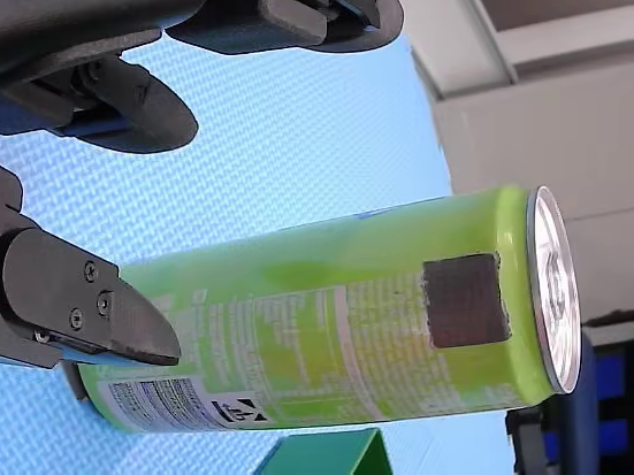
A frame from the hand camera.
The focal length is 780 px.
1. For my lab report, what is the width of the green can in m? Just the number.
0.054
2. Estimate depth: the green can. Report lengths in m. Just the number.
0.178
